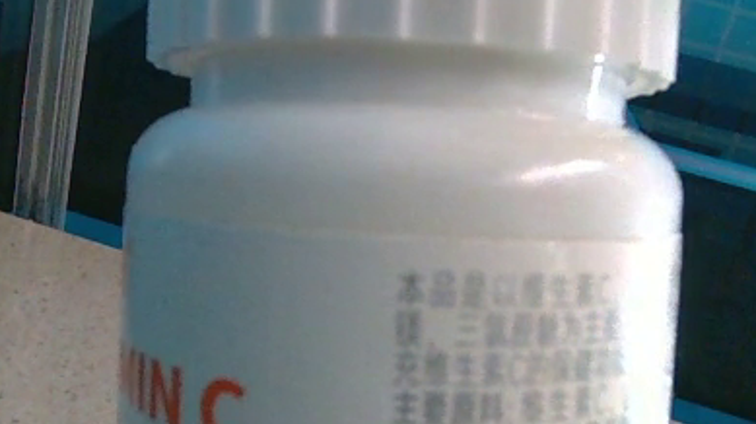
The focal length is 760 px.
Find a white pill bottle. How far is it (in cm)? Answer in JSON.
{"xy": [405, 216], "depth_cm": 4.5}
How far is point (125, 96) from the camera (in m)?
0.740
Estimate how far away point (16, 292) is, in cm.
59.8
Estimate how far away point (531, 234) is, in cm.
4.6
